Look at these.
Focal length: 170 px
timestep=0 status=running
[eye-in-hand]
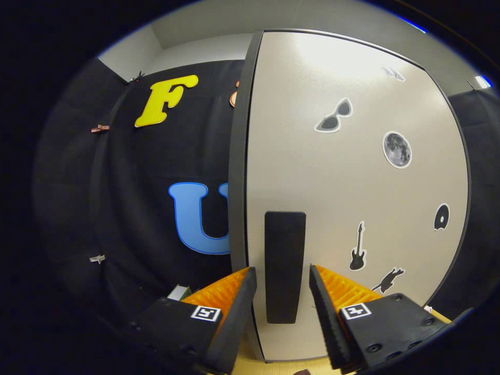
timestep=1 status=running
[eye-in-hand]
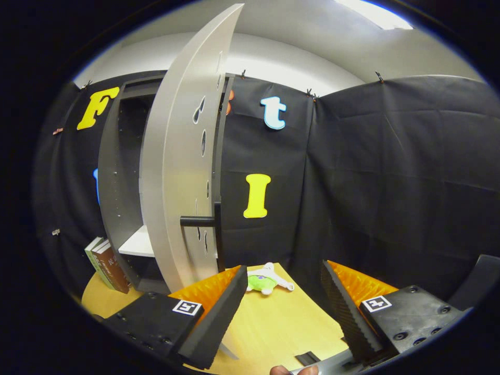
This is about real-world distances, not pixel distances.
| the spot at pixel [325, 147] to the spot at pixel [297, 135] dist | 0.205 m |
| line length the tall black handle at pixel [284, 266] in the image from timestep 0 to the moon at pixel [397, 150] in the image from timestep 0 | 0.180 m |
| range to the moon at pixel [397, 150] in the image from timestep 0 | 0.126 m |
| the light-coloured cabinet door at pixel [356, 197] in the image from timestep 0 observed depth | 0.135 m |
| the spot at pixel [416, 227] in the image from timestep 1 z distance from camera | 0.398 m |
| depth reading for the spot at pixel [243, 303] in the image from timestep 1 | 0.491 m |
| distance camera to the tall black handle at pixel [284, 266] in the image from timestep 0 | 0.138 m |
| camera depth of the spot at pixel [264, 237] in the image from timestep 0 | 0.144 m |
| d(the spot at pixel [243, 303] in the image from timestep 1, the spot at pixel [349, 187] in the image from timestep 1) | 0.763 m |
